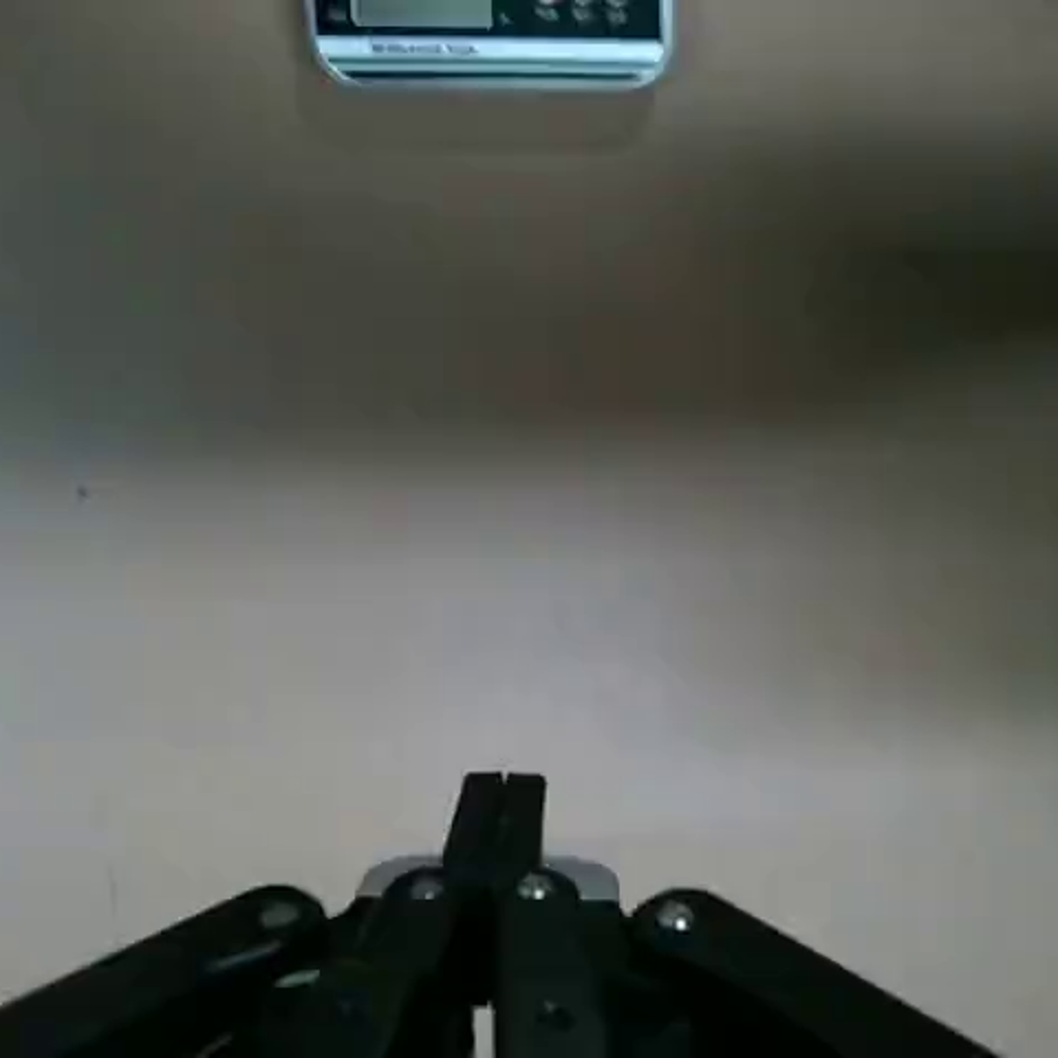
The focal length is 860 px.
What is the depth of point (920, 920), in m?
0.475
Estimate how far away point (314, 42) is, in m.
0.335
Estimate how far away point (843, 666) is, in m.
0.440
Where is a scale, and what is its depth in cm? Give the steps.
Location: (369, 42)
Opposite edges: (314, 45), (671, 45)
Apparent size = 671 - 314 = 357 px
Real size ≈ 14.6 cm
Depth = focal length × real size / apparent size = 860 × 14.6 / 357 = 35.2 cm
